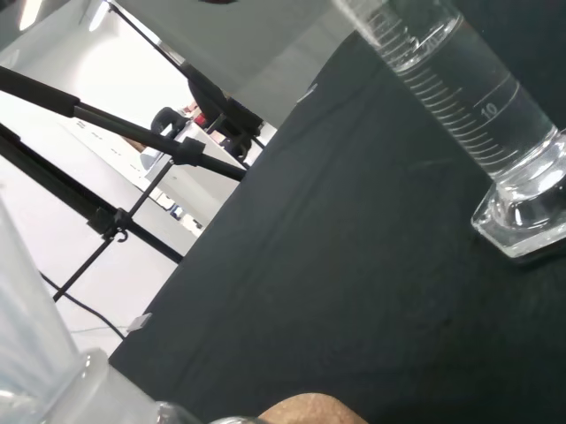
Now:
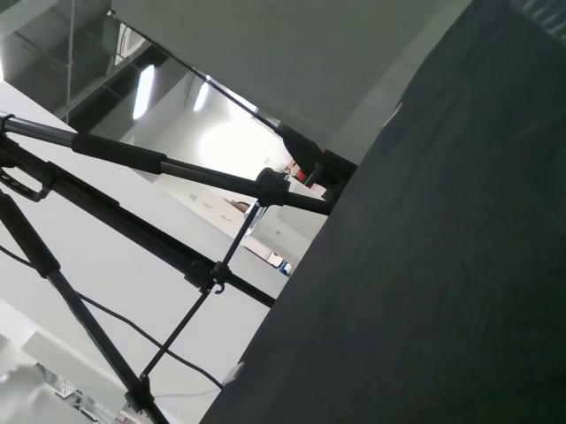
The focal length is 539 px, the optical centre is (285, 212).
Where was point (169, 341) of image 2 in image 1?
[67, 284]
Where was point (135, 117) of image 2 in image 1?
[22, 27]
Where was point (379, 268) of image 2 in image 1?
[295, 252]
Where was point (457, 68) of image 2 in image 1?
[373, 71]
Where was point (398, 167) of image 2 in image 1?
[313, 156]
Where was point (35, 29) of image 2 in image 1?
out of view
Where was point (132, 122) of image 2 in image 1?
[18, 32]
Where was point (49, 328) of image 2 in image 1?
out of view
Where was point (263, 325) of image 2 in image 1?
[171, 280]
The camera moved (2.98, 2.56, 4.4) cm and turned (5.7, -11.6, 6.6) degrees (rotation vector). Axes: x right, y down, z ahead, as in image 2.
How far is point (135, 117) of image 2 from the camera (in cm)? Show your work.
Same point in image 1: (22, 27)
Lens distortion: small
Without the rotation = (22, 27) rotated by (-5.7, 11.6, -6.6) degrees = (137, 119)
Shift in x = 137 - 135 = 2 px, too small to triangulate
Depth ≈ 697.2 cm
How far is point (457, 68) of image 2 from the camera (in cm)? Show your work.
Same point in image 1: (373, 71)
Lens distortion: small
Without the rotation = (373, 71) rotated by (-5.7, 11.6, -6.6) degrees = (472, 105)
Shift in y = 105 - 68 = 37 px
Pixels from centre = 105 - 212 = -107 px
Depth = (focal length · move down - pixels from centre · move ahead) / shift = (539 · 2.56 - (-107) · 4.4) / 37 = (1379.84 - (-470.8)) / 37 = 1850.64 / 37 = 50.0 cm
